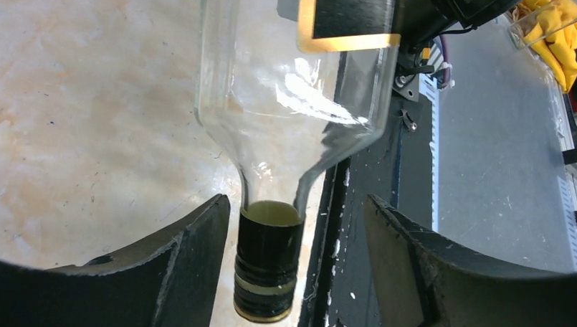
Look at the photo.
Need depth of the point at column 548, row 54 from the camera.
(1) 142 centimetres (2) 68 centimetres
(2) 68 centimetres

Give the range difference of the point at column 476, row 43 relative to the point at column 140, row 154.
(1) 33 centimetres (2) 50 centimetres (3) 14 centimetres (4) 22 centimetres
(1) 33 centimetres

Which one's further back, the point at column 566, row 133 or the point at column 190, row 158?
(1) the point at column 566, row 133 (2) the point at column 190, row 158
(1) the point at column 566, row 133

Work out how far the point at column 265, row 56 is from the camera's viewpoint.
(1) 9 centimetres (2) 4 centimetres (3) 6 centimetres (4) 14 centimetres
(1) 9 centimetres

